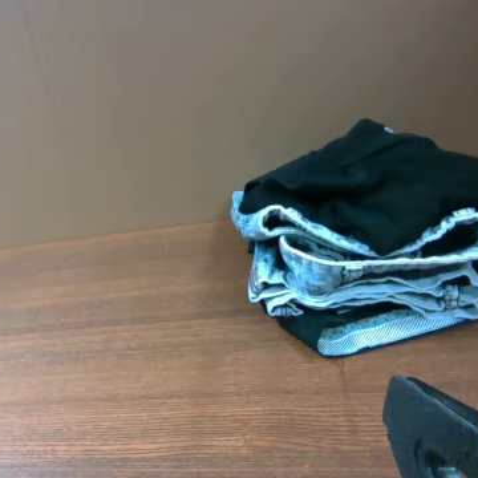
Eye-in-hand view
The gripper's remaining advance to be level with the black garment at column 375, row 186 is 30.0 centimetres.
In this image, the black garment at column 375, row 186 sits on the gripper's right.
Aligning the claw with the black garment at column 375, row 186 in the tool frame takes 16.7 centimetres right and 4.7 centimetres down.
